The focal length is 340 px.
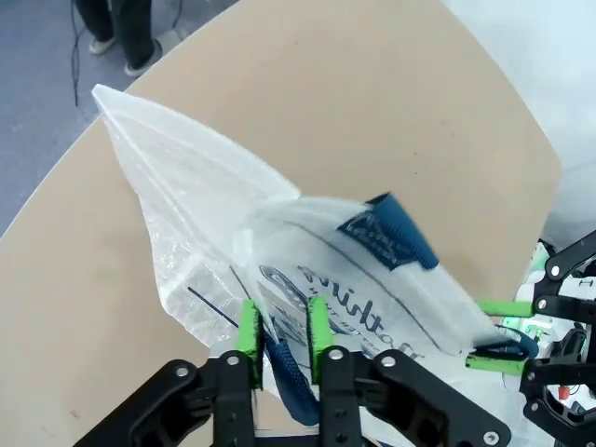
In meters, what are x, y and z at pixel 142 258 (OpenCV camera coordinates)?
(-0.163, 0.031, 0.327)

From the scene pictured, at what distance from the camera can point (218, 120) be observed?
1.168 feet

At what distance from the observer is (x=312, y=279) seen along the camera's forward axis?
157 millimetres

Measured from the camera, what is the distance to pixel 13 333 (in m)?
0.28

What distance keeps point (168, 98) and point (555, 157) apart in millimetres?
703

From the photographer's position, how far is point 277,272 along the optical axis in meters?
0.15

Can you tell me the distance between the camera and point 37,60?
1.04 metres

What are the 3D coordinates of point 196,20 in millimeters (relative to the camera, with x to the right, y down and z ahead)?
(-426, -869, 1187)

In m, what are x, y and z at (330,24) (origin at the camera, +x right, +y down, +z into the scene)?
(0.044, -0.278, 0.403)

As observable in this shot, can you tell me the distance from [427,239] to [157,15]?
1402 millimetres

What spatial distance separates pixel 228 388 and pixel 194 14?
59.72 inches

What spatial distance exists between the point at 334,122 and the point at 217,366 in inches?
13.87

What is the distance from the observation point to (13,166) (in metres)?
1.01

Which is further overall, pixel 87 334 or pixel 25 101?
pixel 25 101

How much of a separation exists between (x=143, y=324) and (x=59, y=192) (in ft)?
0.56

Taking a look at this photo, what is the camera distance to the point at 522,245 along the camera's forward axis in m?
0.49

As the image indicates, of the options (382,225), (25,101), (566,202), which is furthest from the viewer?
(566,202)

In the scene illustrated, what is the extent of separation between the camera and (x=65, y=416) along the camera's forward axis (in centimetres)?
28.5

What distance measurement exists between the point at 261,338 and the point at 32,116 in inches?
59.59

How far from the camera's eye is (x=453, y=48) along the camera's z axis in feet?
1.54

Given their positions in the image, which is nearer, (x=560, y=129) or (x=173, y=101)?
(x=173, y=101)

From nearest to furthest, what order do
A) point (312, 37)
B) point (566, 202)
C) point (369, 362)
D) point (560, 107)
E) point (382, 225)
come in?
point (369, 362)
point (382, 225)
point (312, 37)
point (560, 107)
point (566, 202)

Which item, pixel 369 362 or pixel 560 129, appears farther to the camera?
pixel 560 129
